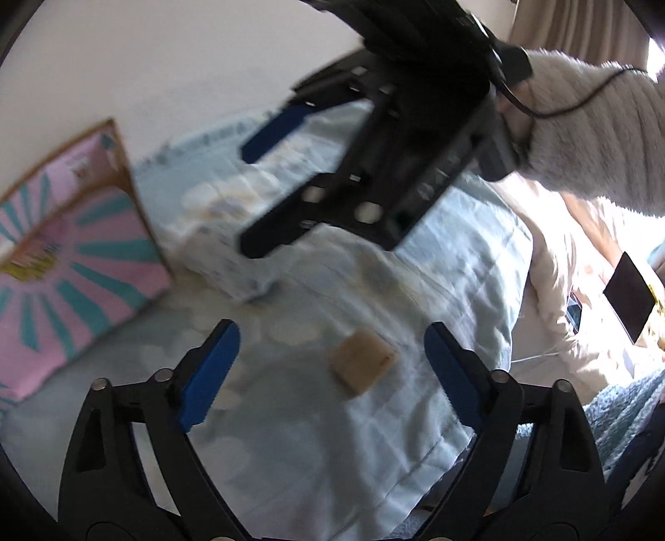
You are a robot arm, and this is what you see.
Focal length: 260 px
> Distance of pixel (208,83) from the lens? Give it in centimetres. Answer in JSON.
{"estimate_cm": 24.0}
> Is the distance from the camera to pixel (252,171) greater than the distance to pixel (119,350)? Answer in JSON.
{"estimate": true}
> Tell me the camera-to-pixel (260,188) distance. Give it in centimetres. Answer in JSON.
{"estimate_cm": 28.5}
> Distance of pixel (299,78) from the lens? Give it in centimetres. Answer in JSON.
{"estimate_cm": 33.4}
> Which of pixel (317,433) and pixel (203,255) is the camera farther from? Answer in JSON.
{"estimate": "pixel (203,255)"}
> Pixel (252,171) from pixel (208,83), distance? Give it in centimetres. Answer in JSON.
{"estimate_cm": 13.7}
